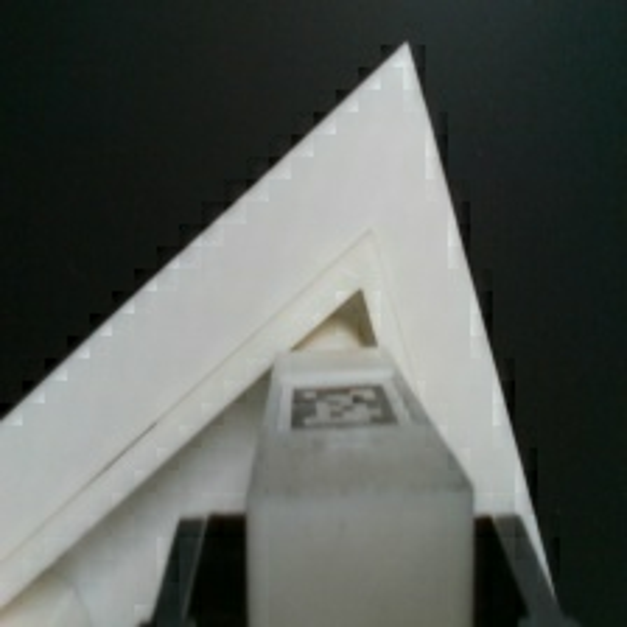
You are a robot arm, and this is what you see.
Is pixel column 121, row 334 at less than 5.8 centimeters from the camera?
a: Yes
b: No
b
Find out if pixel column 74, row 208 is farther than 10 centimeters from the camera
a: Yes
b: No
a
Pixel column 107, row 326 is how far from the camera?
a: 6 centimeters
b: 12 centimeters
b
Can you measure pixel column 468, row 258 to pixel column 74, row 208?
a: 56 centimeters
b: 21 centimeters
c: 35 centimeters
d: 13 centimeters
d
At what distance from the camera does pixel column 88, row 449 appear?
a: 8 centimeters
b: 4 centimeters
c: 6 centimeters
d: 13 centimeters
d
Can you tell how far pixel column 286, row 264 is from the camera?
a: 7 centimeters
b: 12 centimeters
b
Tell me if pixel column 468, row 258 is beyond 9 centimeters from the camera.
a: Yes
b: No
a
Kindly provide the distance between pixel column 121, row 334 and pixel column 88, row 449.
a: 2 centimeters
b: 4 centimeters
a
